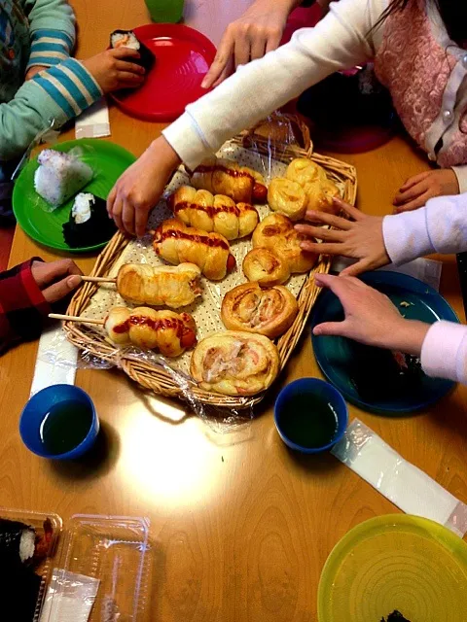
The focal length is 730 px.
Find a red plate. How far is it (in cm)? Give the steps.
Position in the image: (169, 72)
Edge pixels: (144, 120), (193, 28)
Size in pixels = sqrt((193 - 144)**2 + (120 - 28)**2) = 104 px
Real size ~ 15.4 cm
Distance = focal length * real size / size in pixels = 730 * 15.4 / 104 = 108.1 cm
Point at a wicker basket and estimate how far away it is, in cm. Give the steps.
Position in the image: (304, 298)
Edge pixels: (128, 374), (321, 155)
Size in pixels = sqrt((321 - 128)**2 + (374 - 155)**2) = 292 px
Real size ~ 35.2 cm
Distance = focal length * real size / size in pixels = 730 * 35.2 / 292 = 88.0 cm
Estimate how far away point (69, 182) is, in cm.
98.3
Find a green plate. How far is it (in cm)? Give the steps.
Position in the image: (54, 220)
Edge pixels: (23, 230), (118, 146)
Size in pixels = sqrt((118 - 23)**2 + (230 - 146)**2) = 127 px
Real size ~ 17.3 cm
Distance = focal length * real size / size in pixels = 730 * 17.3 / 127 = 99.4 cm
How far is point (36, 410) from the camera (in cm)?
82.2
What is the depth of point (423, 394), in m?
0.845
